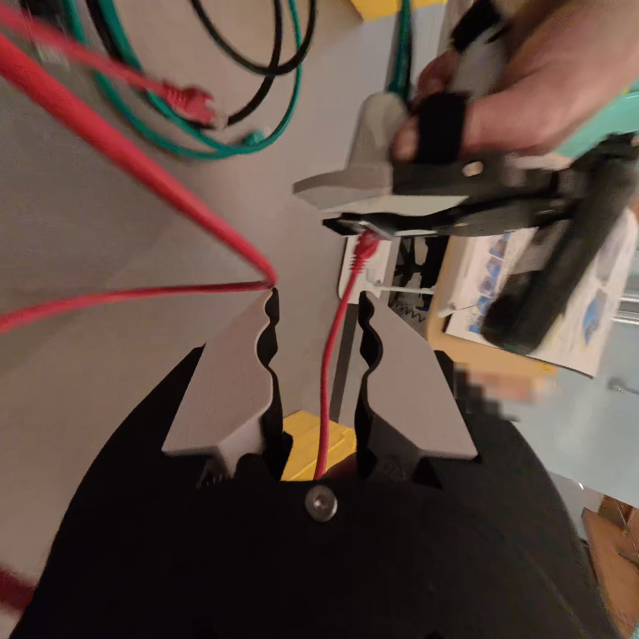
[request] What's the depth to pixel (137, 315)? [centimetres]
[reply] 22.5
[request] How far away does pixel (263, 26) sit from the point where this was shot? [centimetres]
[reply] 25.5
[request] which is deeper pixel (476, 247) or pixel (625, 622)
[reply] pixel (625, 622)
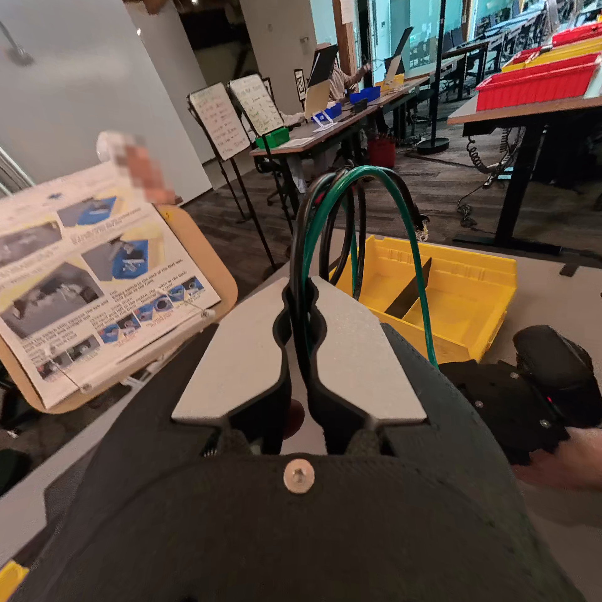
[request] What's the depth to pixel (131, 278)? [centimetres]
[reply] 42.3
[request] How far away does pixel (2, 246) sit from the point where this was shot? [centimetres]
[reply] 40.5
[request] which is deeper pixel (311, 304) or pixel (241, 406)
[reply] pixel (311, 304)
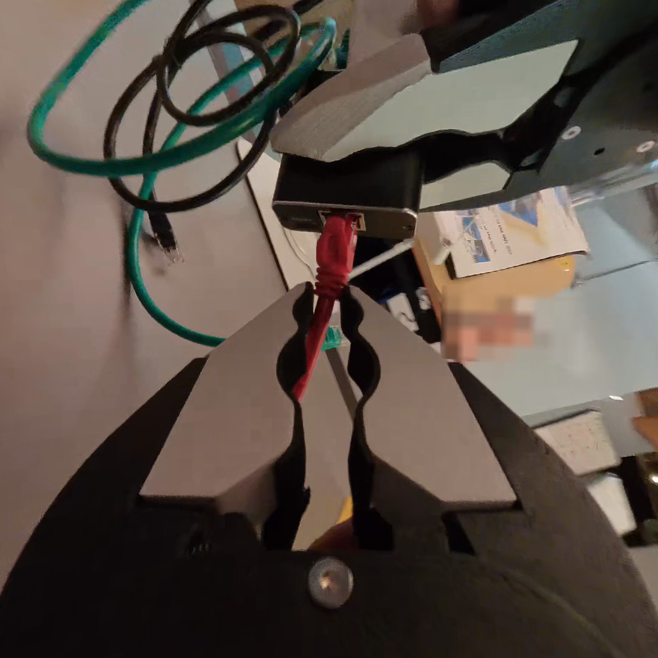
[request] What's the depth to pixel (564, 66)? [centimetres]
[reply] 11.0
[request] How far away does pixel (155, 270) sit from the point where this was shot? [centimetres]
[reply] 24.5
[request] which is deeper pixel (25, 151) or pixel (186, 122)
[reply] pixel (25, 151)
